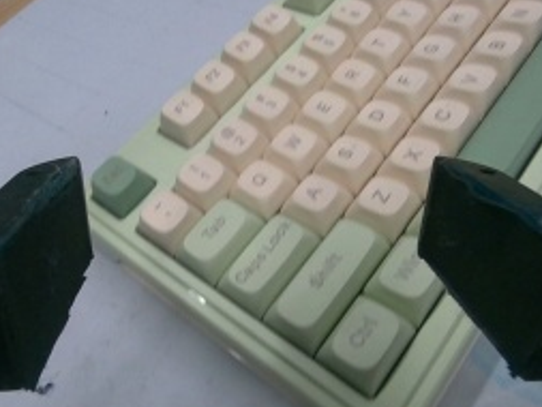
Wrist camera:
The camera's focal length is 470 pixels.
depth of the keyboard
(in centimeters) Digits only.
17.3

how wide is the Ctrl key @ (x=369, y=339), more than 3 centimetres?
No.

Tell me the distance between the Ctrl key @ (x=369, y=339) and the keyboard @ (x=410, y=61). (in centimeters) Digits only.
10.8

